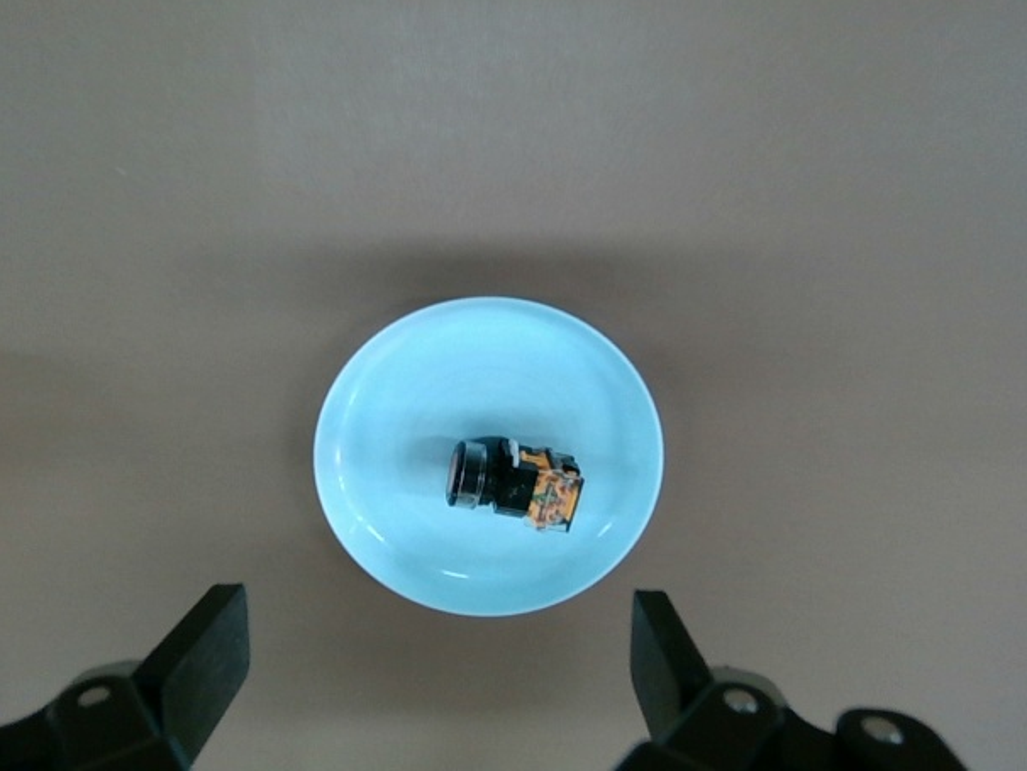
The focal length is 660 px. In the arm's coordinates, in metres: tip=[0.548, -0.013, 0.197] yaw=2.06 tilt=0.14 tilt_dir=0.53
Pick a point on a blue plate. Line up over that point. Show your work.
Blue plate: at (487, 365)
Spot straight below the gripper: (462, 388)
Error right in the picture ≈ 0.014 m
Error up in the picture ≈ 0.013 m
Picture right, in the arm's axes = (cos(yaw), sin(yaw)) = (cos(2.06), sin(2.06)) = (-0.470, 0.883)
Picture up, in the arm's axes = (-sin(yaw), cos(yaw)) = (-0.883, -0.470)
Move = error right * picture right + error up * picture up = 0.014 * (-0.470, 0.883) + 0.013 * (-0.883, -0.470) = (-0.018, 0.006) m
Goal = tip + move = (0.548, -0.013) + (-0.018, 0.006) = (0.530, -0.007) m
Length of the move = sqrt((-0.018)^2 + 0.006^2) = 0.019 m
Lined up already (within 0.02 m)? 0.019 < 0.02, so yes
